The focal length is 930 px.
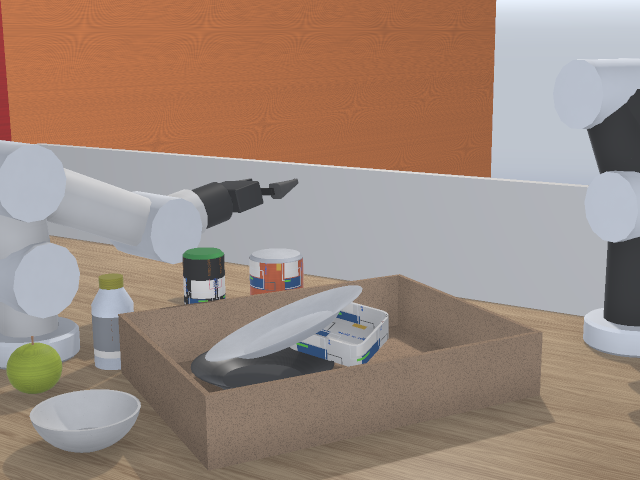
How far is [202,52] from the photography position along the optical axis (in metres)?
4.49

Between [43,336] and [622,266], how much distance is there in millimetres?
737

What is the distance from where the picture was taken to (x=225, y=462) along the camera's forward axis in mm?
885

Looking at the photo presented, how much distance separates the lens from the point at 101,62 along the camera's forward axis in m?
4.12

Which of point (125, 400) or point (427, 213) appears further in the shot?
point (427, 213)

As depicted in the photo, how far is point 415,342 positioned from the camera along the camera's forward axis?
123.4cm

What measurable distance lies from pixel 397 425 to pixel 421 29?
487.9 cm

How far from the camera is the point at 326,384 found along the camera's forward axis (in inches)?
36.27

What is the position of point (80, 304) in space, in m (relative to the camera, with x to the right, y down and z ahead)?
(-0.370, 0.100, 1.436)

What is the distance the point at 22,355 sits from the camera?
41.37 inches

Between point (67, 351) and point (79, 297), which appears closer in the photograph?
point (67, 351)

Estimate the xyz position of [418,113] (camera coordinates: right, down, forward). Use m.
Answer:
(0.603, -0.774, 5.691)

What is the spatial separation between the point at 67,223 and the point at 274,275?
0.914 feet

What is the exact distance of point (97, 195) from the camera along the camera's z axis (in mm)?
1219

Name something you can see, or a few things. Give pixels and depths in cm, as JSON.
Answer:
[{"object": "bottle", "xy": [108, 320], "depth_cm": 113.5}, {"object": "bowl", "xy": [85, 416], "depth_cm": 97.6}]

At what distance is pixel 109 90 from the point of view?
4.17m

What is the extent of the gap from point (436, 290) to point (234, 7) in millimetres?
3630

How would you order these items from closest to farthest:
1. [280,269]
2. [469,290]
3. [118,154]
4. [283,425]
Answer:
[283,425]
[280,269]
[469,290]
[118,154]
